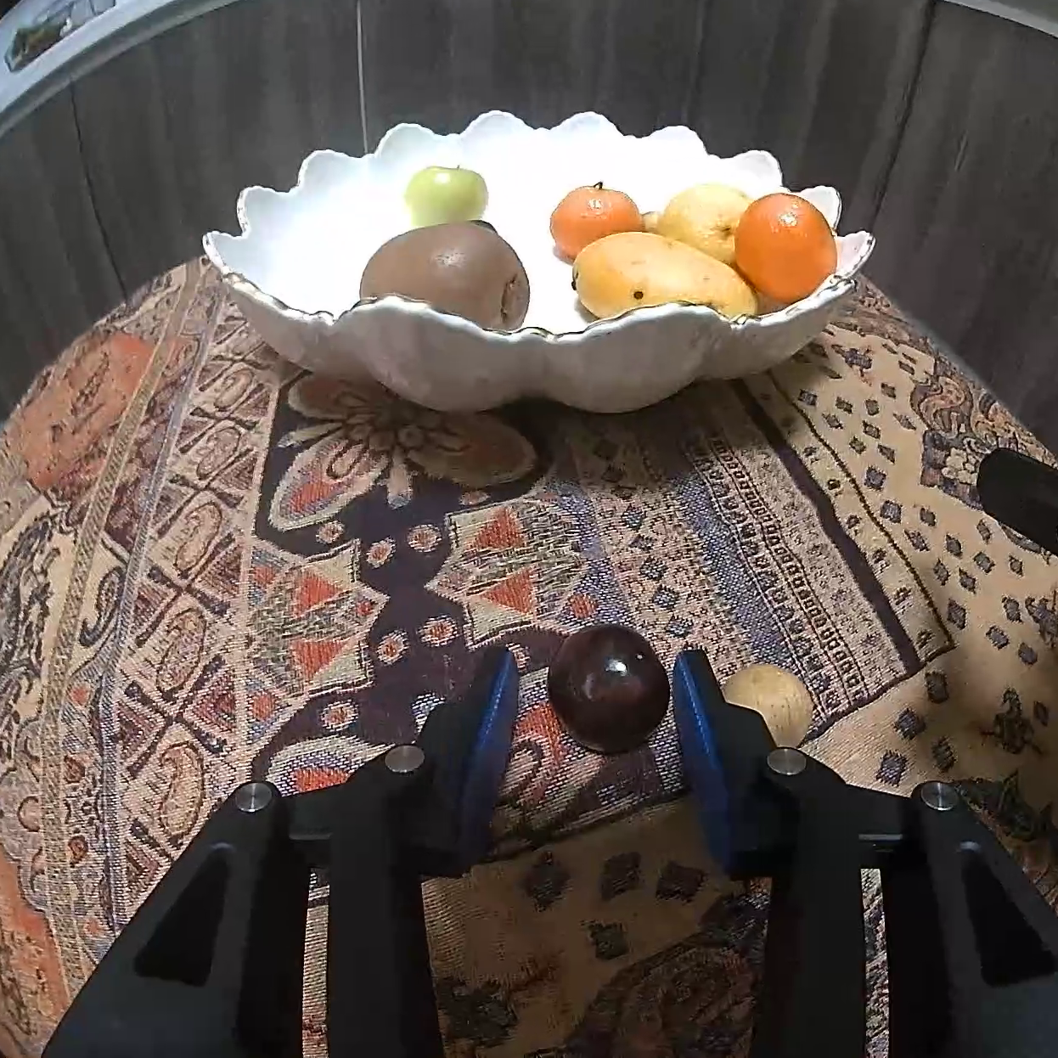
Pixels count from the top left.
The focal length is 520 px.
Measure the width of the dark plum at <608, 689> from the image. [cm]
2.6 centimeters
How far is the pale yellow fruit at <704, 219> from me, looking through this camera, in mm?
191 millimeters
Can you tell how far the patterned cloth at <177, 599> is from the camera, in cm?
12.2 centimeters
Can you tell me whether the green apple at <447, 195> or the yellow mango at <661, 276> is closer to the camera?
The yellow mango
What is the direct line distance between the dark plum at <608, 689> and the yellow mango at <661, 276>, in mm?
149 millimeters
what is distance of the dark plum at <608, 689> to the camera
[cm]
10.6 centimeters
